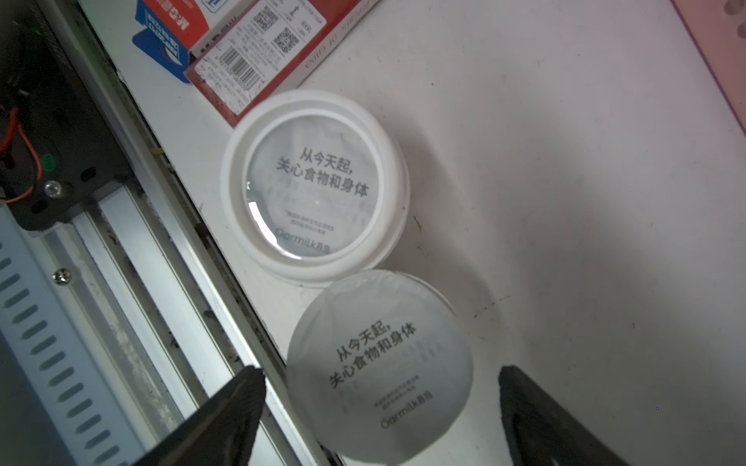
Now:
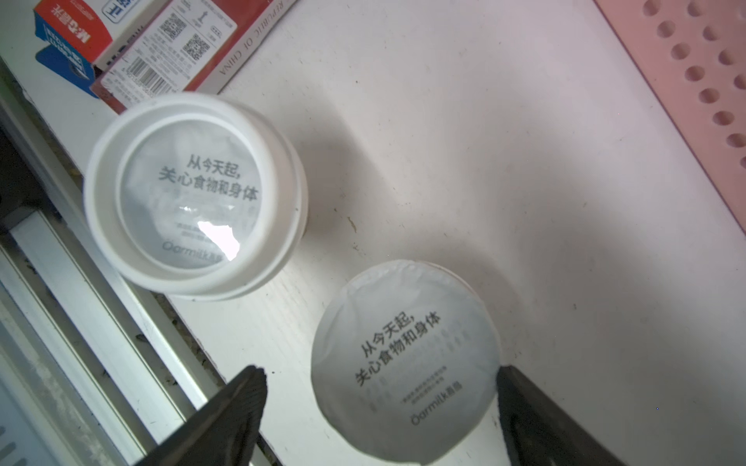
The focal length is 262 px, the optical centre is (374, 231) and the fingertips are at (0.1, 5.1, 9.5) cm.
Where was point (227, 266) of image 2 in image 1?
[344, 259]
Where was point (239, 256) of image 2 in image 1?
[359, 249]
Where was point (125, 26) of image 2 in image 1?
[221, 16]
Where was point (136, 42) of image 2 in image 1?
[229, 32]
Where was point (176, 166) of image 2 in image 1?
[290, 157]
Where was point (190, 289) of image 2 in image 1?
[305, 276]
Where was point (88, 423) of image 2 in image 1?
[159, 388]
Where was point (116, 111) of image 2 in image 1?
[207, 97]
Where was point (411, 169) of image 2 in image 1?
[480, 174]
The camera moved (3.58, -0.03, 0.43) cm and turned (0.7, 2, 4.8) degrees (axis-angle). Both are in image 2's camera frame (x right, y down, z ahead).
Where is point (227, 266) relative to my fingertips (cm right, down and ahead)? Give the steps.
Match in image 1: (344, 259)
Lens distortion: small
Without the rotation = (344, 259) rotated by (-0.7, -2, -4.8) degrees = (337, 265)
Shift in x = 337 − 227 = 110 px
Pixels from centre = 337 − 374 = -37 px
Depth = (focal length × move right − pixels from centre × move ahead) ÷ shift = (262 × 3.58 − (-37) × 0.43) ÷ 110 = (937.96 − (-15.91)) ÷ 110 = 953.87 ÷ 110 = 8.7 cm
Right of the camera = (x − centre x) × depth ÷ focal length = (227 − 374) × 8.7 ÷ 262 = -4.9 cm
Down from the camera = (y − centre y) × depth ÷ focal length = (266 − 231) × 8.7 ÷ 262 = 1.2 cm
From the fingertips = (right, down, depth) − fingertips = (-4.9, 1.2, 8.7) − (0.1, 5.1, 9.5) = (-5.0, -3.9, -0.8) cm
Between the fingers? no
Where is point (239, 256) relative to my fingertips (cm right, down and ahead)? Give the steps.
Match in image 1: (359, 249)
Lens distortion: small
Without the rotation = (359, 249) rotated by (-0.7, -2, -4.8) degrees = (351, 254)
Shift in x = 351 − 239 = 112 px
Pixels from centre = 351 − 374 = -23 px
Depth = (focal length × move right − pixels from centre × move ahead) ÷ shift = (262 × 3.58 − (-23) × 0.43) ÷ 112 = (937.96 − (-9.89)) ÷ 112 = 947.85 ÷ 112 = 8.5 cm
Right of the camera = (x − centre x) × depth ÷ focal length = (239 − 374) × 8.5 ÷ 262 = -4.4 cm
Down from the camera = (y − centre y) × depth ÷ focal length = (256 − 231) × 8.5 ÷ 262 = 0.8 cm
From the fingertips = (right, down, depth) − fingertips = (-4.4, 0.8, 8.5) − (0.1, 5.1, 9.5) = (-4.5, -4.3, -1.0) cm
Between the fingers? no
